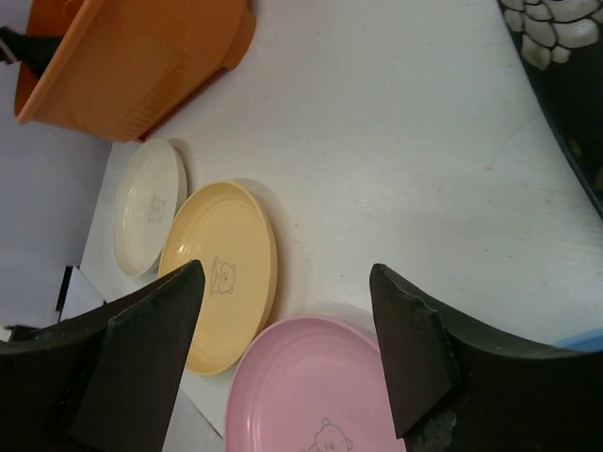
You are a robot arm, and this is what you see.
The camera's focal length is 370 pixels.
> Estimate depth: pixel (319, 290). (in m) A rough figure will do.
around 0.31 m
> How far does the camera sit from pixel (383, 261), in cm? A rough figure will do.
around 27 cm
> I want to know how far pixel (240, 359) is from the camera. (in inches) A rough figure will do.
around 13 in
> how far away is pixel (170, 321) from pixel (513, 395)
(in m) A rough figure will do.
around 0.09 m
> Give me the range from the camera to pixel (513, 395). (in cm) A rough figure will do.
around 5 cm
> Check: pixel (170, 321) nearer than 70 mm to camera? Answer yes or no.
no
